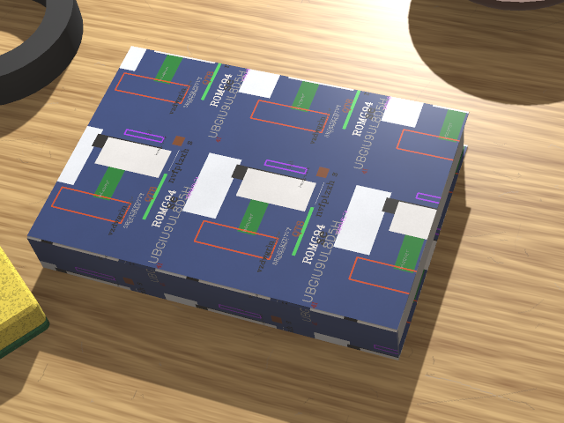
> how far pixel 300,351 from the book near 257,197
About 0.083 metres.
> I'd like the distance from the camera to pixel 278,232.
Estimated at 0.567 metres.
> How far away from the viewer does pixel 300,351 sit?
Somewhere near 0.562 metres.
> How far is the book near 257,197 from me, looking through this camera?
Roughly 0.581 metres from the viewpoint.
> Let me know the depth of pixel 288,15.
It's about 0.693 metres away.
